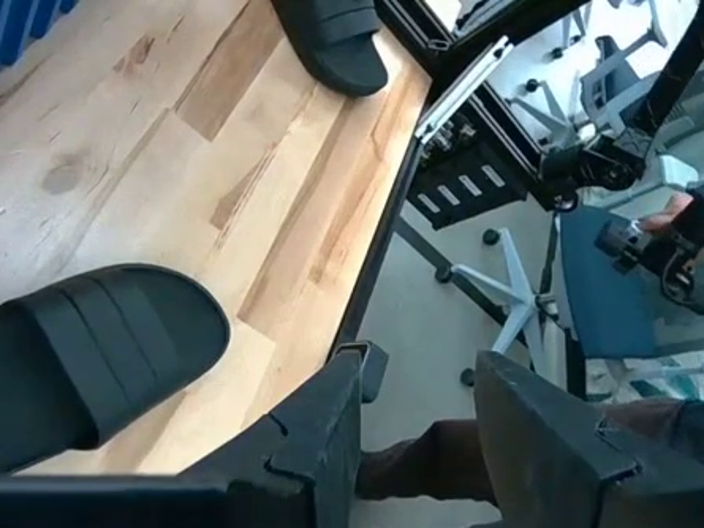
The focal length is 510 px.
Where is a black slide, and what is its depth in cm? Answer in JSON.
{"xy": [21, 388], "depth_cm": 27.6}
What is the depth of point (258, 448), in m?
0.065
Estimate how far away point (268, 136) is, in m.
0.469
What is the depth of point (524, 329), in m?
2.104
